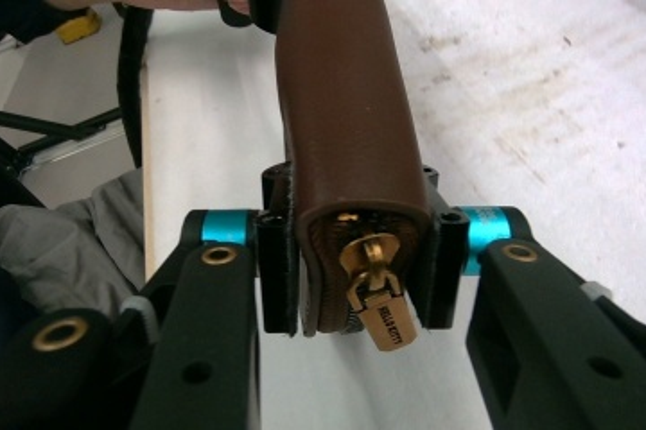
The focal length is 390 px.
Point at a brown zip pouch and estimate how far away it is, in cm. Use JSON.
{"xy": [359, 180], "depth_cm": 8.5}
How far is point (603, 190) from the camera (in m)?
0.14
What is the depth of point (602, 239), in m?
0.13
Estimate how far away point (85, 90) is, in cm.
183.6
